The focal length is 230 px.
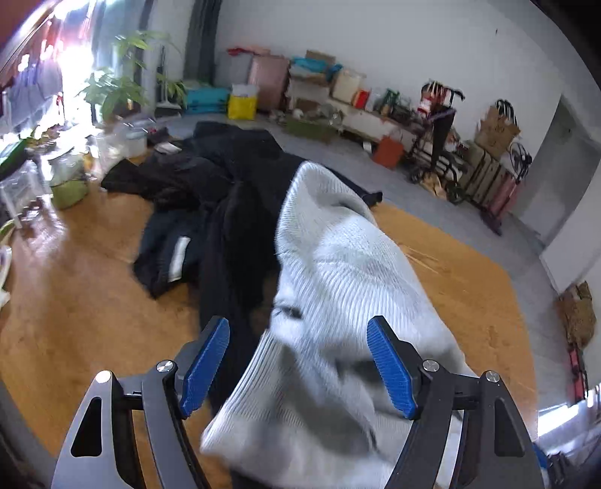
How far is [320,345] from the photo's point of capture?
13.4 cm

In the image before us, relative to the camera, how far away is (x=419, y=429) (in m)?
0.044

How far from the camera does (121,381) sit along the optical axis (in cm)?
5.6

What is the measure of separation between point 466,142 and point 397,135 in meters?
1.030

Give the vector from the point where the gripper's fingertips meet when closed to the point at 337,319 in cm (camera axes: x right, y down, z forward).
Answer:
(2.4, 0.3, 0.6)

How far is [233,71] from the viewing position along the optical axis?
2.052 meters

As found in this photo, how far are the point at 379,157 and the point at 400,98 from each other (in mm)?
845

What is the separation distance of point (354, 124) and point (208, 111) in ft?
5.282

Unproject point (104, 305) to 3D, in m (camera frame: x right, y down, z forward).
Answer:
(-0.254, 0.063, 0.217)

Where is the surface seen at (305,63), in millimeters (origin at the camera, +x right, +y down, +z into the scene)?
(63, -1876, 1649)

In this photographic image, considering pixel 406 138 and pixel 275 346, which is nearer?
pixel 275 346

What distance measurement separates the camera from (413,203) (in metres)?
1.664

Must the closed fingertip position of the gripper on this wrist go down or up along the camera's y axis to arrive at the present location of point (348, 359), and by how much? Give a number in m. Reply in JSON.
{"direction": "down", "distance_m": 0.029}

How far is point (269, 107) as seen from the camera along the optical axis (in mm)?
2166

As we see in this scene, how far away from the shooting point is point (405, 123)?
6.057 ft

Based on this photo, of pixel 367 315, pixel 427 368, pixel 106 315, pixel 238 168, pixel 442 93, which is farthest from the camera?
pixel 442 93

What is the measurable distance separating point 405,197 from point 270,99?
69.87 inches

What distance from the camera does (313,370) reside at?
0.443 feet

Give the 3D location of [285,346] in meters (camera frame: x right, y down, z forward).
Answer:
(-0.008, 0.057, 0.140)

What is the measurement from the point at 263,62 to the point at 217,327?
9.105 feet

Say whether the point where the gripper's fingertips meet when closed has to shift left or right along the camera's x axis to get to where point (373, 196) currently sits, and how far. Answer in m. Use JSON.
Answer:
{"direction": "right", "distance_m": 0.183}

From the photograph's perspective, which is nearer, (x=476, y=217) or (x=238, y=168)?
(x=238, y=168)

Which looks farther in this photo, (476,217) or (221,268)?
(476,217)

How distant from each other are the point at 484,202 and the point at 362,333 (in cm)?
310.7

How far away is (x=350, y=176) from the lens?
1.638 metres

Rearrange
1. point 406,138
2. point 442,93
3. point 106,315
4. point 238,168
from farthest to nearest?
point 406,138 → point 442,93 → point 238,168 → point 106,315

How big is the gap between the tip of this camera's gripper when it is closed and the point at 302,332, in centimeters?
1.7
